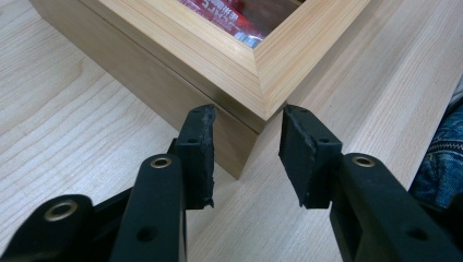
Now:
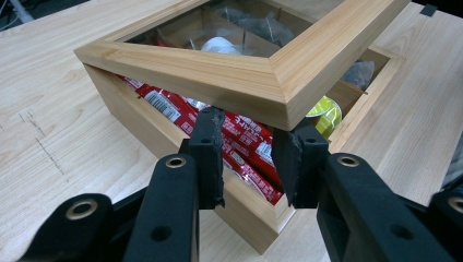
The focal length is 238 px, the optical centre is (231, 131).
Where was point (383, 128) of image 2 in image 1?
[388, 38]
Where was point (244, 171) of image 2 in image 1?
hidden
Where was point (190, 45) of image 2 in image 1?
out of view
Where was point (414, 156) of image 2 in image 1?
[421, 70]
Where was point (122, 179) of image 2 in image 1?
[60, 97]
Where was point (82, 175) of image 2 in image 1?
[3, 92]
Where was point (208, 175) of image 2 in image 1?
on the gripper
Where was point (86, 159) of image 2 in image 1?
[9, 74]
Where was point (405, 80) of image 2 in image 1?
out of view
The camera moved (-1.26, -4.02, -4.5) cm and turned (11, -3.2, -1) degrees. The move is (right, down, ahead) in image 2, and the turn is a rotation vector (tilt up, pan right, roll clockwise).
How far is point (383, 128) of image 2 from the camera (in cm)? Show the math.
Same point in image 1: (388, 38)
Lens distortion: small
Without the rotation = (388, 38) rotated by (-11, 3.2, 1) degrees = (400, 88)
Disparity in y = 88 - 128 = -40 px
Pixels from centre = 88 - 131 = -43 px
Depth = (focal length · move down - pixels from centre · move ahead) / disparity = (238 · (-4.02) - (-43) · (-4.5)) / (-40) = (-956.76 - 193.5) / (-40) = -1150.26 / (-40) = 28.8 cm
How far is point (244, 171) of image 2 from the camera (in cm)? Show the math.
Same point in image 1: hidden, so can't triangulate
Estimated depth ≈ 18.6 cm
